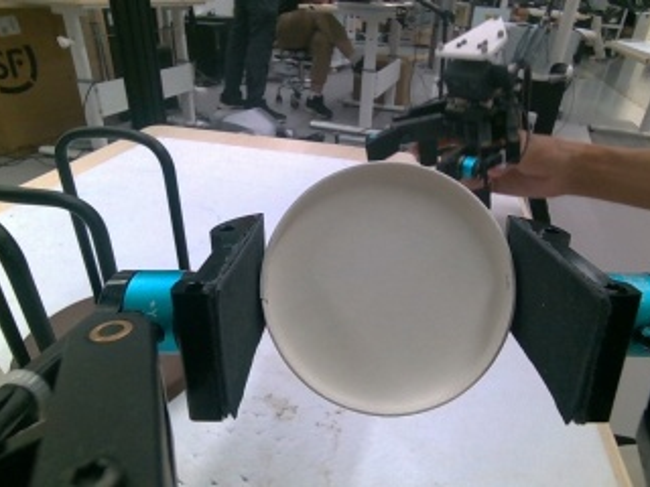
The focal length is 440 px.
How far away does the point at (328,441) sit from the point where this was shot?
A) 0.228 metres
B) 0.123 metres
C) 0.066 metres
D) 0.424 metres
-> A)
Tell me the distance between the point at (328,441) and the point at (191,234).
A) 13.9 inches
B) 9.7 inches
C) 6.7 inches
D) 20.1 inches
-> B)
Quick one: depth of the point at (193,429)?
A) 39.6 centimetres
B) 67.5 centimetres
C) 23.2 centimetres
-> C)
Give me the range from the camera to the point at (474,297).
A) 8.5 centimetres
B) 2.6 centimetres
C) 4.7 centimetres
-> A)
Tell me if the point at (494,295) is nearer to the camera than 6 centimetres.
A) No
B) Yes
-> A)
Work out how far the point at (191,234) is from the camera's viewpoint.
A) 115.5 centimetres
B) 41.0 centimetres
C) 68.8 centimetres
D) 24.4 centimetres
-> B)
